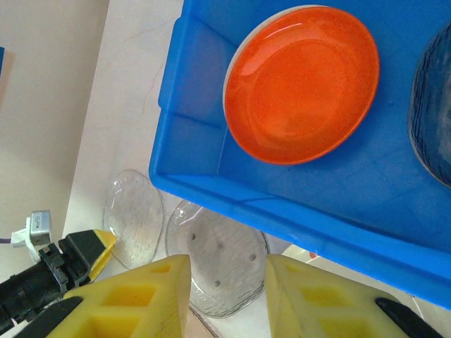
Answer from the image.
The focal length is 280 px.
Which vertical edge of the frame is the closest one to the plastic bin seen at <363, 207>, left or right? right
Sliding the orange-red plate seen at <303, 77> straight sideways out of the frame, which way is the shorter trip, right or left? right
